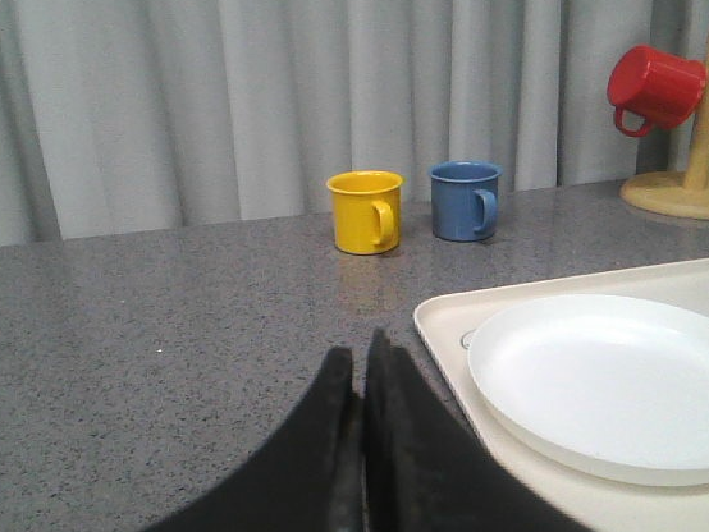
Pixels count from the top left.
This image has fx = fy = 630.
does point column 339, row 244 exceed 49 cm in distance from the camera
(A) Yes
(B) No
A
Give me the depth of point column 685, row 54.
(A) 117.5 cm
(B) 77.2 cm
B
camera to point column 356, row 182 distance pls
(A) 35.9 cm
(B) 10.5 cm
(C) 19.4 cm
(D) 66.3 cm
D
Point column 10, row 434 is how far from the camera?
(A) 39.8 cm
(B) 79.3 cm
A
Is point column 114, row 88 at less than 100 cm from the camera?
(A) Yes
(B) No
A
